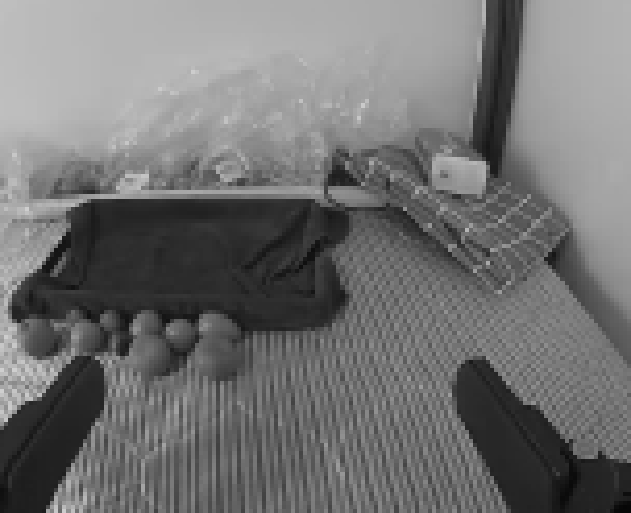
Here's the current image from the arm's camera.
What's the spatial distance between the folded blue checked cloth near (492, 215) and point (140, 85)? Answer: I'd say 23.6 in.
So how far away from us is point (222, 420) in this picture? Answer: Close to 12.4 in.
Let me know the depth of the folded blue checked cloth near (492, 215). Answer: About 22.1 in from the camera.
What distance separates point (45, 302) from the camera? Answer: Roughly 14.9 in.
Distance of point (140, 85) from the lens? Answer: Its depth is about 23.8 in.
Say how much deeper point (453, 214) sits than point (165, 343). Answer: Approximately 5.4 in.
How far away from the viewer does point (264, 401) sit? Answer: Point (264, 401) sits about 13.2 in away.
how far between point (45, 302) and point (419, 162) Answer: Roughly 22.6 in.
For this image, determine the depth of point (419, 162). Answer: Looks like 25.4 in.
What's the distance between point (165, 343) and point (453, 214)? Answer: About 14.2 in.
